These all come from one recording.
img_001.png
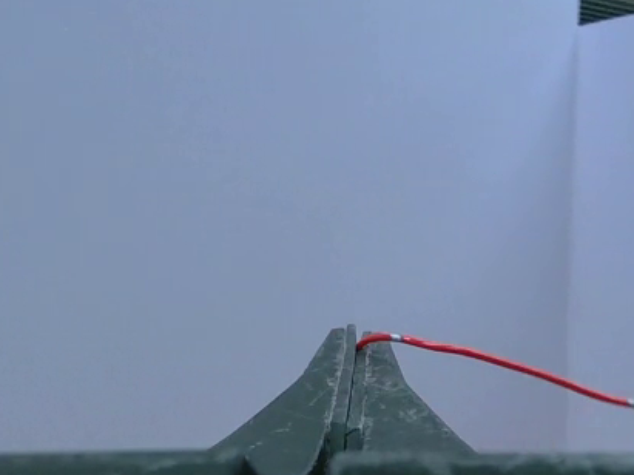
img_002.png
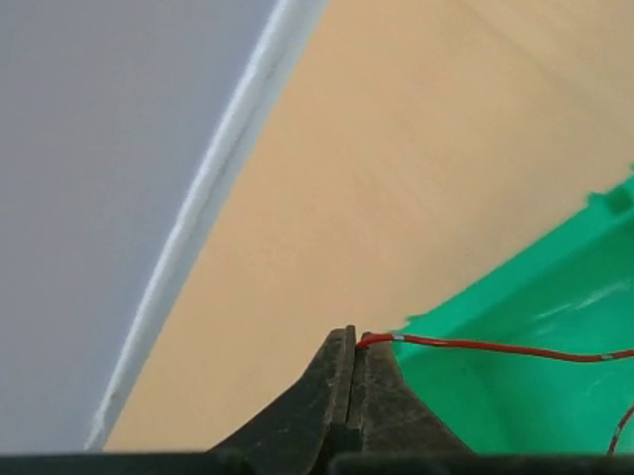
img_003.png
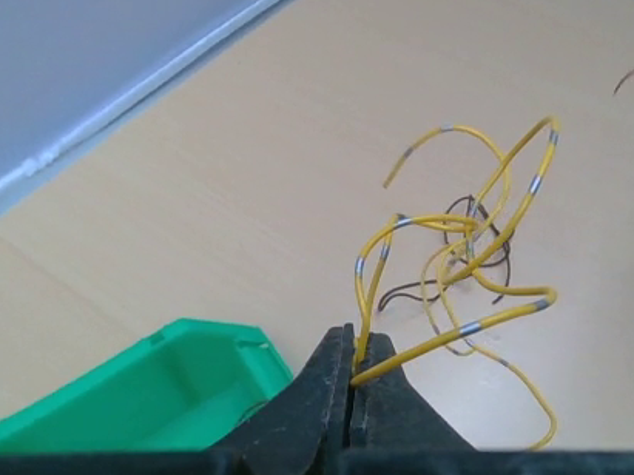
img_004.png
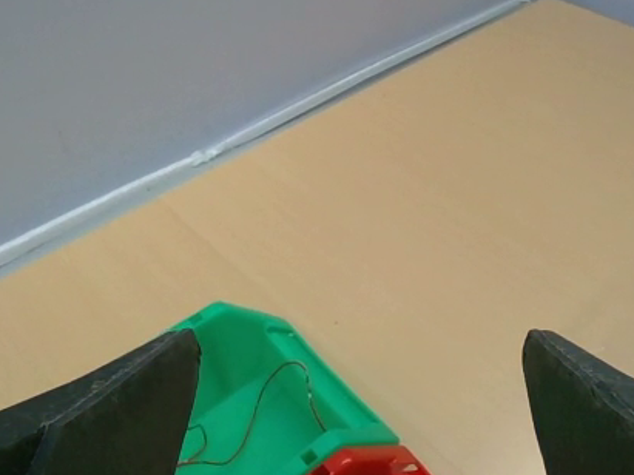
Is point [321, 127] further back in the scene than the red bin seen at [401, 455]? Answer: yes
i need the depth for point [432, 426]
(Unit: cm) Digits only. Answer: 37.5
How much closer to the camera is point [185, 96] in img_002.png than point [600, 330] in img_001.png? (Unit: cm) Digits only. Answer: 45.2
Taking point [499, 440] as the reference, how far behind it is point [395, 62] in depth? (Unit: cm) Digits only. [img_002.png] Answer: 5.4
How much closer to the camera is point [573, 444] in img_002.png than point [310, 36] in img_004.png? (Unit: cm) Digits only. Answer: 40.0
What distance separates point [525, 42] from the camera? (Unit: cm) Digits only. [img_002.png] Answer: 25.3
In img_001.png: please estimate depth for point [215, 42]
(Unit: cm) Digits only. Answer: 58.5
